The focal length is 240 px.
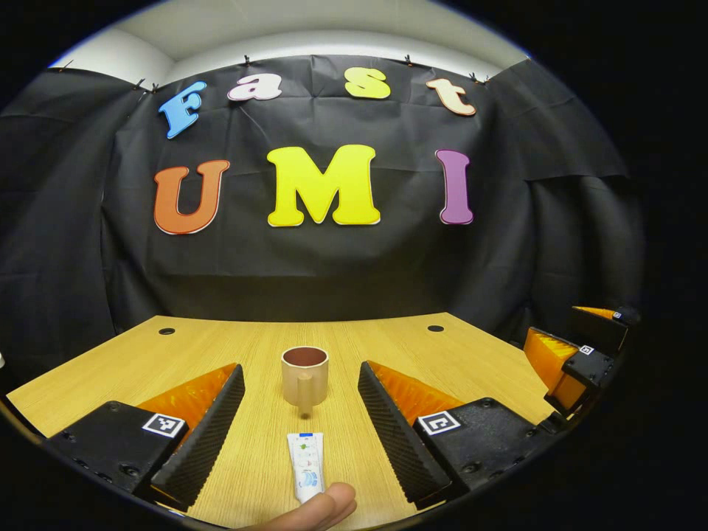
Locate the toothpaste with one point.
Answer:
(306,464)

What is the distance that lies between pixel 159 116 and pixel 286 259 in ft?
2.968

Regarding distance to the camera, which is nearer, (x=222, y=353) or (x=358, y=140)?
(x=222, y=353)

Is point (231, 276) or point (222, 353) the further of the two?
point (231, 276)

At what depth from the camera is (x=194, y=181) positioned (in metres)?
0.603

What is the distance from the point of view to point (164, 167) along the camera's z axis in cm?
56.7

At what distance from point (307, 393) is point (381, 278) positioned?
0.524 meters

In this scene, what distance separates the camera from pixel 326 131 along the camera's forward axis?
672mm

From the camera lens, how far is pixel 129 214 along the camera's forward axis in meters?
0.516

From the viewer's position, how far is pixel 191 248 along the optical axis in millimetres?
611

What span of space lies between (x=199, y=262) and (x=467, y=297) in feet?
2.993

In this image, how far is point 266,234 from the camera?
0.663 m

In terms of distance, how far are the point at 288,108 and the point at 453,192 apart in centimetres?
66.7

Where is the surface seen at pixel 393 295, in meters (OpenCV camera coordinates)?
(0.132, 0.109, 0.763)

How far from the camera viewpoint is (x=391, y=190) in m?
0.725

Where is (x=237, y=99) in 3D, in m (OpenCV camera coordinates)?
(-0.385, -0.723, 0.595)

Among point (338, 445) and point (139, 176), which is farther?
point (139, 176)

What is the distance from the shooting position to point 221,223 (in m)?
0.633
